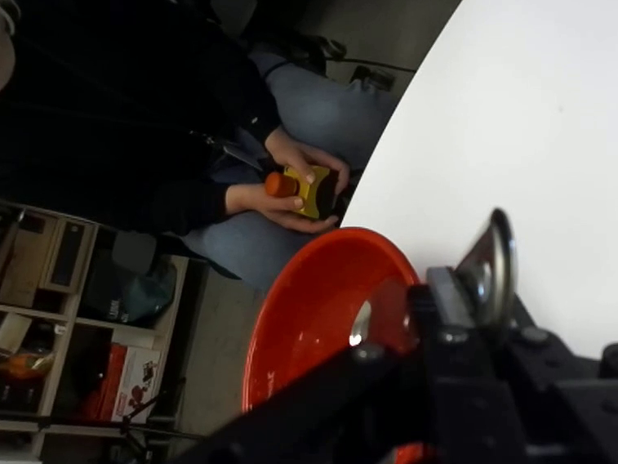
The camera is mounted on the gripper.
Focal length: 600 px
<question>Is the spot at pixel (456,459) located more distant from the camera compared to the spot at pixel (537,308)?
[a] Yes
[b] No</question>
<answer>b</answer>
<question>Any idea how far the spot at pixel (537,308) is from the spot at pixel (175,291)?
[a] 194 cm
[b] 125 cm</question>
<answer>a</answer>
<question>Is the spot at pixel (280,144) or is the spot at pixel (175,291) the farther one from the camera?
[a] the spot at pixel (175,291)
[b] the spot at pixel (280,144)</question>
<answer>a</answer>
